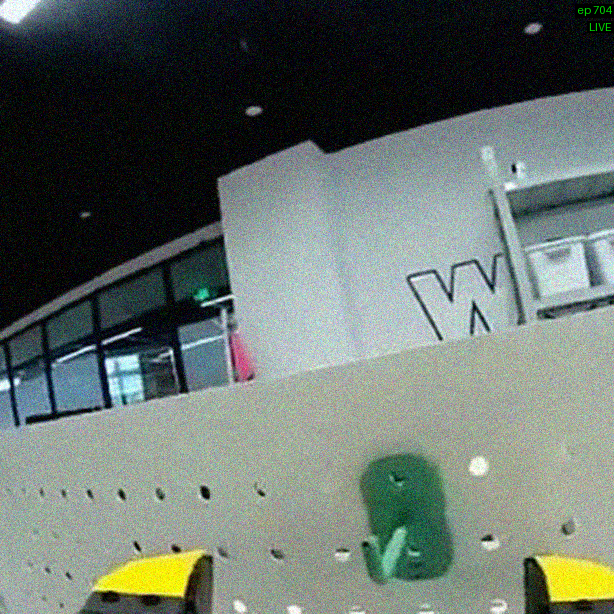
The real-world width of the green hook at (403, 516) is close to 1.0in.
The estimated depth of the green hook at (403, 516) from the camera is 5.4in.
